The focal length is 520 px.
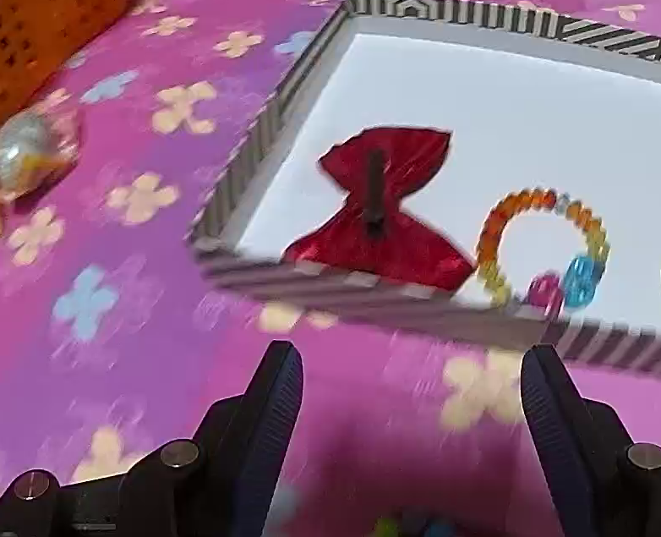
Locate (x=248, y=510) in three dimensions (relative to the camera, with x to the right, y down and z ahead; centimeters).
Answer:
(-1.5, 4.1, 8.1)

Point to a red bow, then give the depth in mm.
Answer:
(383, 203), 229 mm

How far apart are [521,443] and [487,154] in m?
0.154

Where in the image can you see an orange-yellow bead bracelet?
[497, 237]

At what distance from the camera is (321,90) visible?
309 millimetres

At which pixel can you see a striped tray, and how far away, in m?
(332, 292), 0.200 m

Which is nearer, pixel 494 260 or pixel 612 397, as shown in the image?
pixel 612 397

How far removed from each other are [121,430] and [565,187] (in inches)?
9.50

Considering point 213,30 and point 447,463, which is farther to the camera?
point 213,30

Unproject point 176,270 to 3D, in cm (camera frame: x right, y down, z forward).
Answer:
(-7.6, 0.1, 24.8)

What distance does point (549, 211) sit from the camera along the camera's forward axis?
237mm

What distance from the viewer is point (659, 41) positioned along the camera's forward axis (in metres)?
0.267

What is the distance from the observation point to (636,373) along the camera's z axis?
0.611 feet

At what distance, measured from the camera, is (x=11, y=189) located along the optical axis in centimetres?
27.3

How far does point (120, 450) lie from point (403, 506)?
116 mm

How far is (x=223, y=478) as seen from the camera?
3.19 inches

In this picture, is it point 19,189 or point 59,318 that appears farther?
point 19,189

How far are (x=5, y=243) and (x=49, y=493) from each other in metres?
0.259

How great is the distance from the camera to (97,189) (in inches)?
11.44

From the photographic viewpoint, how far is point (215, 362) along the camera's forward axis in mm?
217
